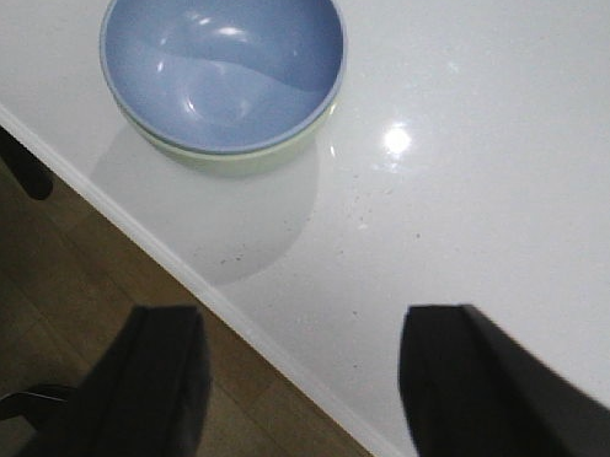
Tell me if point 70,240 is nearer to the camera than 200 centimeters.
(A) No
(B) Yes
(B)
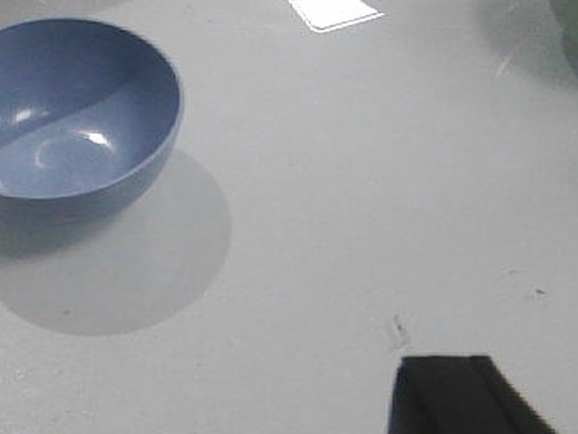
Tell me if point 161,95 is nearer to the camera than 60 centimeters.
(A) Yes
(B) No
(A)
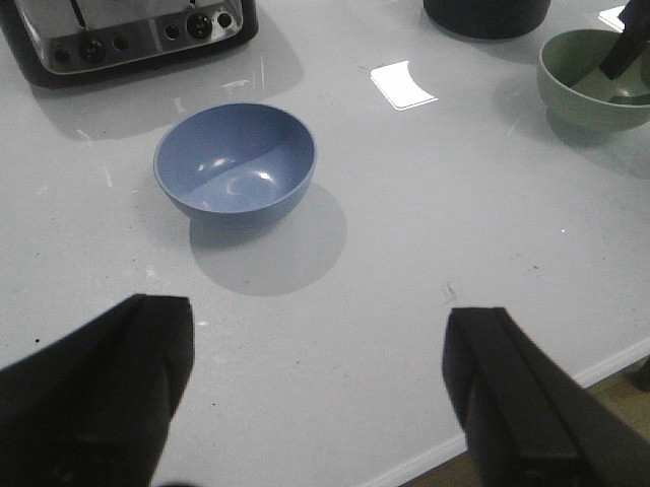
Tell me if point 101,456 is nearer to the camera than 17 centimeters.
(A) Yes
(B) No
(A)
